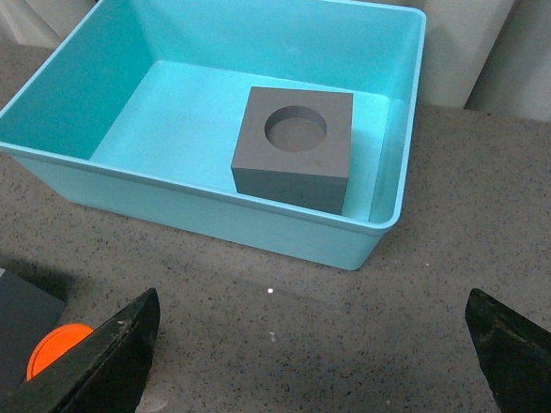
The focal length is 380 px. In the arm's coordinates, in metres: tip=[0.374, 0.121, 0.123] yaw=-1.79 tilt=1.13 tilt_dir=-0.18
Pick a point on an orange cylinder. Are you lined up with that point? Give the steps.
Orange cylinder: at (53, 345)
Going straight down, the gripper lands at: (304, 406)
Error right in the image ≈ -0.153 m
Error up in the image ≈ 0.023 m
Image right, in the arm's axes = (cos(yaw), sin(yaw)) = (cos(-1.79), sin(-1.79)) = (-0.217, -0.976)
Image up, in the arm's axes = (-sin(yaw), cos(yaw)) = (0.976, -0.217)
Move = error right × image right + error up × image up = -0.153 × (-0.217, -0.976) + 0.023 × (0.976, -0.217) = (0.056, 0.144) m
New position = tip + move = (0.374, 0.121) + (0.056, 0.144) = (0.430, 0.265) m
Length of the move = √(0.056² + 0.144²) = 0.155 m
Lined up (within 0.02 m)? 0.155 ≥ 0.02, so no
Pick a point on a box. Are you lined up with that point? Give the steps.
Box: at (209, 211)
Going straight down, the gripper lands at: (304, 406)
Error right in the image ≈ -0.068 m
Error up in the image ≈ 0.127 m
Image right, in the arm's axes = (cos(yaw), sin(yaw)) = (cos(-1.79), sin(-1.79)) = (-0.217, -0.976)
Image up, in the arm's axes = (-sin(yaw), cos(yaw)) = (0.976, -0.217)
Move = error right × image right + error up × image up = -0.068 × (-0.217, -0.976) + 0.127 × (0.976, -0.217) = (0.139, 0.039) m
New position = tip + move = (0.374, 0.121) + (0.139, 0.039) = (0.513, 0.160) m
Length of the move = √(0.139² + 0.039²) = 0.144 m
Lined up (within 0.02 m)? 0.144 ≥ 0.02, so no
